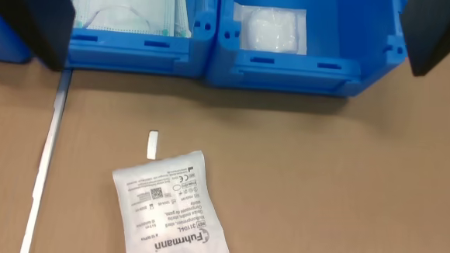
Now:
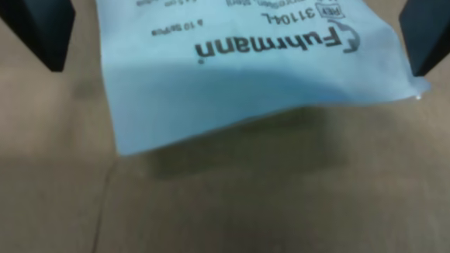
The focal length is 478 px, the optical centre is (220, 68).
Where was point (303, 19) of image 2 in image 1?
[191, 228]
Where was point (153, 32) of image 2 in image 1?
[141, 239]
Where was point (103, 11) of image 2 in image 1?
[125, 228]
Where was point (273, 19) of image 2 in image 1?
[181, 229]
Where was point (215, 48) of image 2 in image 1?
[161, 245]
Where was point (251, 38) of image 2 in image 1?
[173, 239]
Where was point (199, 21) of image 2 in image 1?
[156, 234]
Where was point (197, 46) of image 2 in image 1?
[155, 244]
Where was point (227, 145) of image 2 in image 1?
out of view
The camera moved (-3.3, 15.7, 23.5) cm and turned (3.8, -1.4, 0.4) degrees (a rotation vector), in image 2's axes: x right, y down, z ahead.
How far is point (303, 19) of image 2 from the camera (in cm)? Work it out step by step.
Same point in image 1: (191, 228)
Lens distortion: small
Without the rotation = (191, 228) rotated by (-3.8, 1.4, -0.4) degrees = (203, 264)
Disparity in y = 264 - 19 = 245 px
Pixels from centre = 264 - 68 = 196 px
Depth = (focal length * move down - pixels from centre * move ahead) / disparity = (478 * 15.7 - 196 * 23.5) / 245 = (7504.6 - 4606) / 245 = 2898.6 / 245 = 11.8 cm
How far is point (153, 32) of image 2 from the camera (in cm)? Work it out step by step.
Same point in image 1: (141, 239)
Lens distortion: small
Without the rotation = (141, 239) rotated by (-3.8, 1.4, -0.4) degrees = (152, 275)
Disparity in y = 275 - 32 = 243 px
Pixels from centre = 275 - 68 = 207 px
Depth = (focal length * move down - pixels from centre * move ahead) / disparity = (478 * 15.7 - 207 * 23.5) / 243 = (7504.6 - 4864.5) / 243 = 2640.1 / 243 = 10.9 cm
